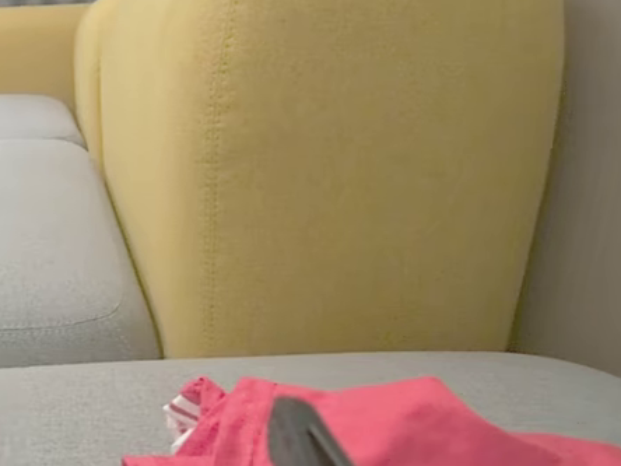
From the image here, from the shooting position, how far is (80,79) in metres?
2.04

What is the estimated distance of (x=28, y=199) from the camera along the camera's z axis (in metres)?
0.92

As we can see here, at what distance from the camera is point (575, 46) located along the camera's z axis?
672 mm

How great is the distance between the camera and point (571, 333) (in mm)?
652

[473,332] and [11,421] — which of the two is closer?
[11,421]

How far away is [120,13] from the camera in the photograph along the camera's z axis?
3.817 ft

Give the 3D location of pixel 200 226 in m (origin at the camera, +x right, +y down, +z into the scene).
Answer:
(-0.091, -0.007, 0.588)

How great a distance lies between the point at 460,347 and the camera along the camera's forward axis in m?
0.67

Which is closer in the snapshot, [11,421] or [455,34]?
[11,421]

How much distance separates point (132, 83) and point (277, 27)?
1.311 ft

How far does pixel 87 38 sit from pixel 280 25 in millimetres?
1483

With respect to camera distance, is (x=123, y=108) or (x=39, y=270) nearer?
(x=39, y=270)

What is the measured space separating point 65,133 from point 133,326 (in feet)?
4.08

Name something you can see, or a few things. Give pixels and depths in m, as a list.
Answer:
- yellow backrest (329, 116): 0.566 m

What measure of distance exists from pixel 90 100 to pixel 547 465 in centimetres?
161.9

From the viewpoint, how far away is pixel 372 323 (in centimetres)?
62.9

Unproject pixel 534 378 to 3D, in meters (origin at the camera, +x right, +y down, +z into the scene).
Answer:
(0.143, 0.097, 0.493)

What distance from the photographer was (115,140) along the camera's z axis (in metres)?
1.14
